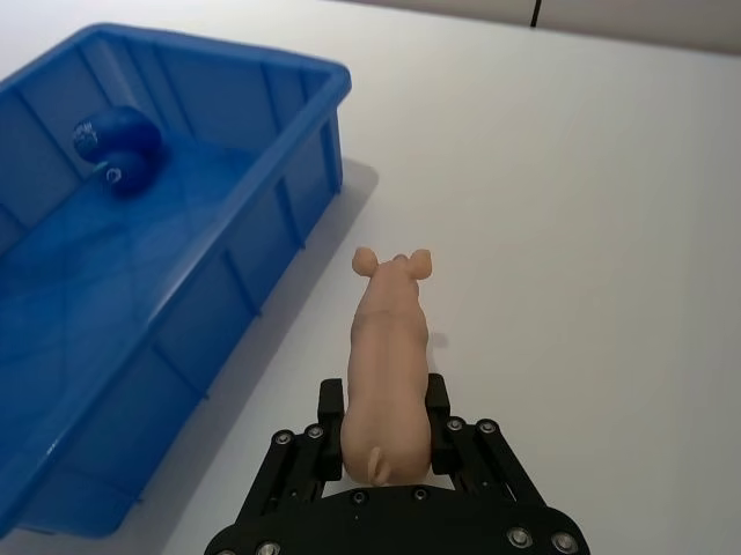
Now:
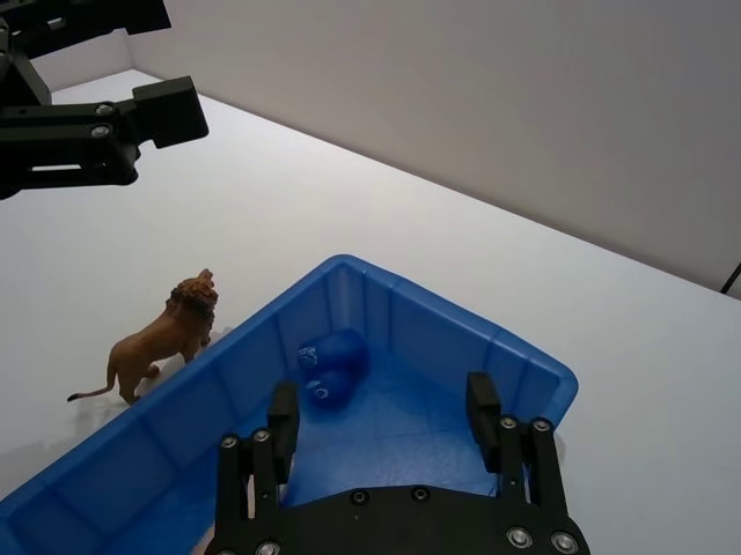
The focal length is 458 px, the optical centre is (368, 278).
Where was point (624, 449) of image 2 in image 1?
[434, 164]
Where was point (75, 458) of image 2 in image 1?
out of view
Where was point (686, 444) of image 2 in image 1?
[490, 148]
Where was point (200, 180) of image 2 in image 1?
out of view
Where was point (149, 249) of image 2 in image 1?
out of view
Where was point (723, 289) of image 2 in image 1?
[532, 23]
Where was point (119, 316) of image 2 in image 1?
out of view
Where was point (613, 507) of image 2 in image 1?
[422, 208]
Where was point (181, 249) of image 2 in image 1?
out of view
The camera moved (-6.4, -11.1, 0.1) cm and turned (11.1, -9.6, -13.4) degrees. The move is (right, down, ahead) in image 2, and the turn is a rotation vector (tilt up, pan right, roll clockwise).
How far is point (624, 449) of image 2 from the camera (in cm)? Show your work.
In image 1: (434, 164)
Lens distortion: small
Corrected for the turn = (434, 164) rotated by (-11.1, 9.6, 13.4) degrees = (527, 279)
Parallax in y = 279 - 449 = -170 px
Pixels from centre = 279 - 278 = 1 px
Depth = (focal length * move down - pixels from centre * move ahead) / parallax = (458 * (-11.1) - 1 * 0.1) / (-170) = (-5083.8 - 0.1) / (-170) = -5083.9 / (-170) = 29.9 cm
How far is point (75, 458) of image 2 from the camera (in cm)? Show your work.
In image 1: out of view, so can't triangulate
Depth by eye ≈ 21.9 cm
